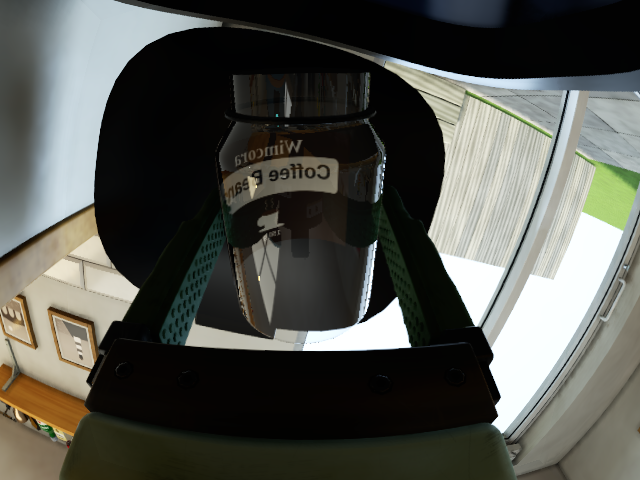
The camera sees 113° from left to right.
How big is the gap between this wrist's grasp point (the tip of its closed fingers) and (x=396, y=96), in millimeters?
140

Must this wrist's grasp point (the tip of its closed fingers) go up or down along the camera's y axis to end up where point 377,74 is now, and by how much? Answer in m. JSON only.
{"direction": "up", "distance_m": 0.111}

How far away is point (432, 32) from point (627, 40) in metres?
0.158

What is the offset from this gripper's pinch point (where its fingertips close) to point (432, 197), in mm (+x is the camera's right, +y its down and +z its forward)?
(107, -16, 105)

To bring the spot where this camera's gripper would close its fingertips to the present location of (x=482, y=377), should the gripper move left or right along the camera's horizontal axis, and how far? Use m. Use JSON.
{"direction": "right", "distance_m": 0.041}

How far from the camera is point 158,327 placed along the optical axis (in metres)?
0.080

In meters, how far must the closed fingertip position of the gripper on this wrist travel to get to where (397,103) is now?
0.137

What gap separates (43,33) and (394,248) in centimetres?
28.2

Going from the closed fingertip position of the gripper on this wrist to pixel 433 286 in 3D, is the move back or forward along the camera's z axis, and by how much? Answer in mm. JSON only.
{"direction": "back", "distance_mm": 73}

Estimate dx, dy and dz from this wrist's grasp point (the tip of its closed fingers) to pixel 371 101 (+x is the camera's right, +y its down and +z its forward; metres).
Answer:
(0.050, -0.089, 0.074)

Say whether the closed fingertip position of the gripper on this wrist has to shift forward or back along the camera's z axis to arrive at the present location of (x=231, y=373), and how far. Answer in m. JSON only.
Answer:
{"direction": "back", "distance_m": 0.109}

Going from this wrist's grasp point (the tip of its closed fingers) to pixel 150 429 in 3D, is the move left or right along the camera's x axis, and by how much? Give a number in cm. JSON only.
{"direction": "left", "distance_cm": 2.1}

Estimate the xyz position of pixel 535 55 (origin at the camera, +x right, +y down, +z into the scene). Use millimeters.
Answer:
(130, -111, 143)

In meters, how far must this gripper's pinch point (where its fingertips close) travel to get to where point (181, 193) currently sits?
0.137

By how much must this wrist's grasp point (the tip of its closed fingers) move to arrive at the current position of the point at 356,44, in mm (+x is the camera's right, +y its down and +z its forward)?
(37, -130, 52)

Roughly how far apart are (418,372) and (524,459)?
7.659 feet

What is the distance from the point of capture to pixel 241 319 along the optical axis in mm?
294

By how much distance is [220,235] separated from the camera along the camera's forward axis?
0.452 ft

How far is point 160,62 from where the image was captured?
213mm

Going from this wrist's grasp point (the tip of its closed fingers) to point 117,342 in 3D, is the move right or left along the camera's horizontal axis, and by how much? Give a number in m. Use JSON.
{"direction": "left", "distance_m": 0.037}
